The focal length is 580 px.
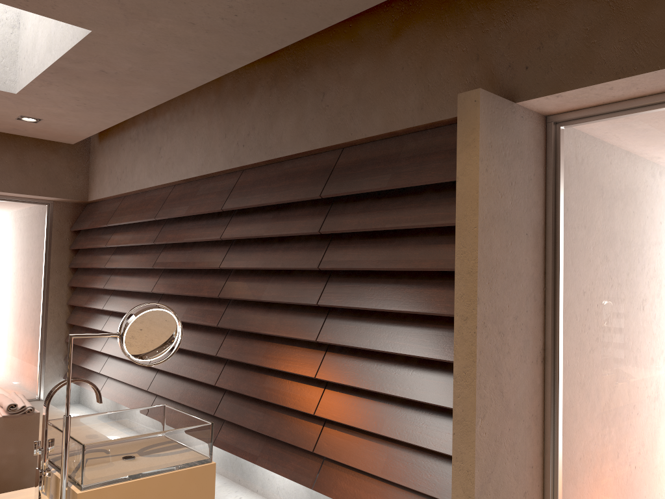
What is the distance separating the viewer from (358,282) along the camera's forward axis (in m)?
2.89

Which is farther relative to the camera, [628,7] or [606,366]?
[606,366]

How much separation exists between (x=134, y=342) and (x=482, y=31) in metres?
1.86

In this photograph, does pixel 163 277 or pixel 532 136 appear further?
pixel 163 277

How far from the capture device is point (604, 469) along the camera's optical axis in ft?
7.35

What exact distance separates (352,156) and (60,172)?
12.5 feet

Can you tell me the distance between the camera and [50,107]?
4.29 meters

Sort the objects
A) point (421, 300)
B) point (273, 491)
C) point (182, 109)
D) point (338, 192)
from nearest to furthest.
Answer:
point (421, 300), point (338, 192), point (273, 491), point (182, 109)

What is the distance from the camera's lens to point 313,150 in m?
3.24

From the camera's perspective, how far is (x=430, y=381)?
2.49m

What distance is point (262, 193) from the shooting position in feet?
11.4

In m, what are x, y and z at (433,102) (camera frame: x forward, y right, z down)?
(2.61, 0.46, -0.66)

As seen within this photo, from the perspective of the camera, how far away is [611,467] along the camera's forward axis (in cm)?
222

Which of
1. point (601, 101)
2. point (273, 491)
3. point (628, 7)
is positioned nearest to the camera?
point (628, 7)

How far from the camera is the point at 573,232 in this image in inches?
93.8

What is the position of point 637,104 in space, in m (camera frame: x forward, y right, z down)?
(2.19, 1.16, -0.55)

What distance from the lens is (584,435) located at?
2.30 metres

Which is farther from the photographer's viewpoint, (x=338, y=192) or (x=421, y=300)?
(x=338, y=192)

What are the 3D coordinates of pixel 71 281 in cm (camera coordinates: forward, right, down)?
(590, -268, 32)

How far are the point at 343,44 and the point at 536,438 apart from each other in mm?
2148

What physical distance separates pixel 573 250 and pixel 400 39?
1280 millimetres

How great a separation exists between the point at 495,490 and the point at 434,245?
3.31 feet

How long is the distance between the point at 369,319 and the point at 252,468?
1.50 meters
